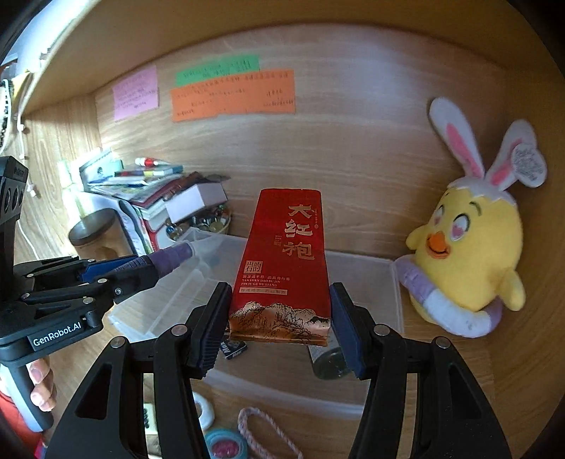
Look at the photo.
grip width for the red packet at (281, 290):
52 mm
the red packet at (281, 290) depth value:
117 mm
